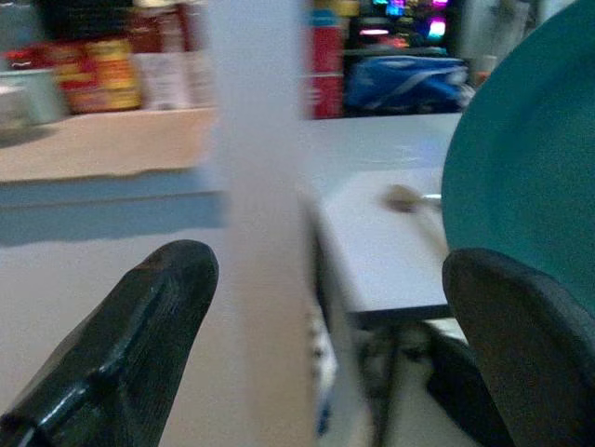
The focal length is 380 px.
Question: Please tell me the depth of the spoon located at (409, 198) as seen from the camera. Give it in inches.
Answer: 19.9 in.

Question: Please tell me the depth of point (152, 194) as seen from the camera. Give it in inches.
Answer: 14.6 in.

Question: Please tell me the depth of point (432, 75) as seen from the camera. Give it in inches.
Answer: 36.5 in.

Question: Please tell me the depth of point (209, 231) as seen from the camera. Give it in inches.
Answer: 15.8 in.

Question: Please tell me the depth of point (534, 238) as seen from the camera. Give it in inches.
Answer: 8.0 in.

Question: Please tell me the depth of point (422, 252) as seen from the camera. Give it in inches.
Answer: 15.7 in.

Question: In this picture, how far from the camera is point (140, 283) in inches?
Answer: 2.9 in.

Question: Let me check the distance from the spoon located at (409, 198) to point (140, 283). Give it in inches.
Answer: 18.5 in.

